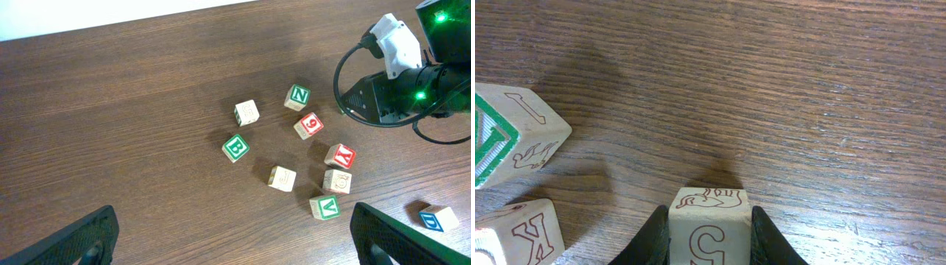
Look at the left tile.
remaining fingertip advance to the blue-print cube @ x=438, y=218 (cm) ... 20.0
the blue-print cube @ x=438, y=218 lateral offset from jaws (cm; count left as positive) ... -31.2
